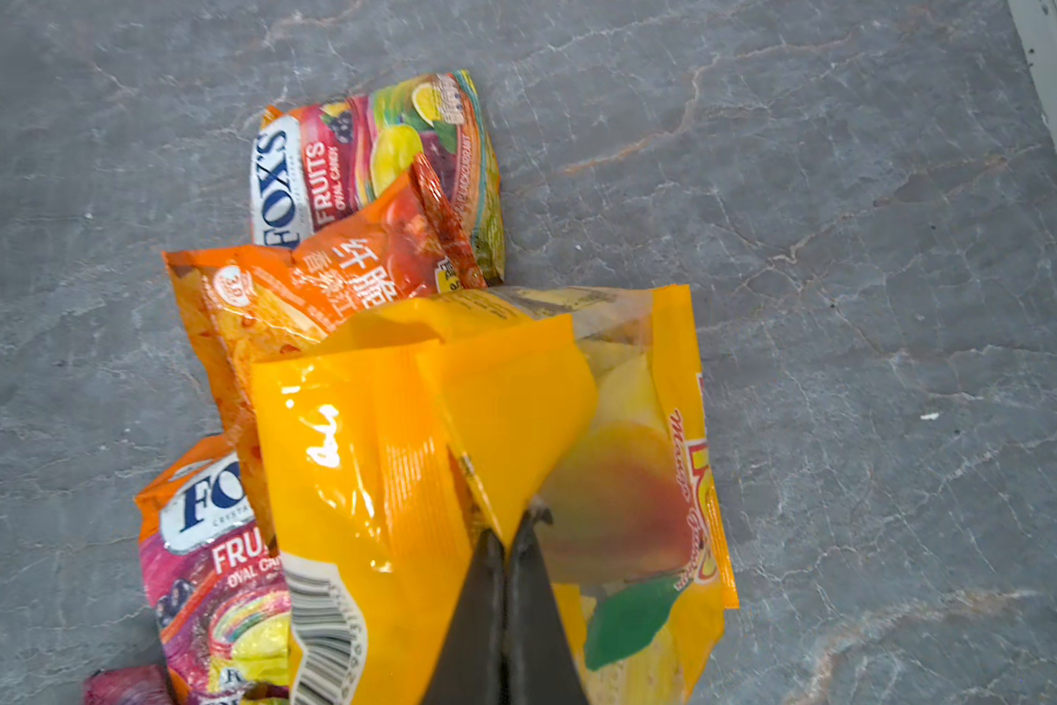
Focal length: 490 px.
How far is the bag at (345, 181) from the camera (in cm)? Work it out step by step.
Real size: about 14.5 cm
Endpoints: (250, 185), (499, 175)
Apparent size = sqrt((499 - 250)^2 + (185 - 175)^2) = 249 px
Depth = focal length * real size / apparent size = 490 * 14.5 / 249 = 28.5 cm
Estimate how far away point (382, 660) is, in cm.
9.9
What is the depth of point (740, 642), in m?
0.222
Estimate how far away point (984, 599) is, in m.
0.217
